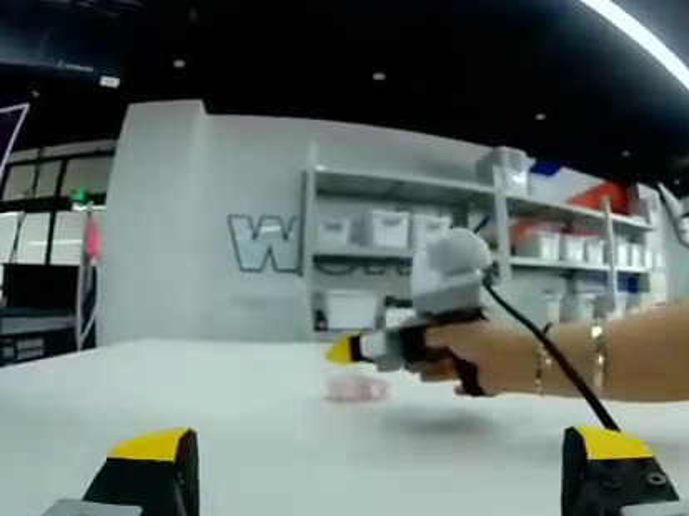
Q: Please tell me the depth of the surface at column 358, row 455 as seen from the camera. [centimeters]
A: 24.5 centimeters
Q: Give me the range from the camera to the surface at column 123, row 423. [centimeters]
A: 26.7 centimeters
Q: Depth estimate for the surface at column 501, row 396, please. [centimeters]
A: 39.4 centimeters
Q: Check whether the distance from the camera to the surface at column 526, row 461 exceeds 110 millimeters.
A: Yes
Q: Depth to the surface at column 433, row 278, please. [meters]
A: 0.310 meters
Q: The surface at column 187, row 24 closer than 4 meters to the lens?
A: Yes
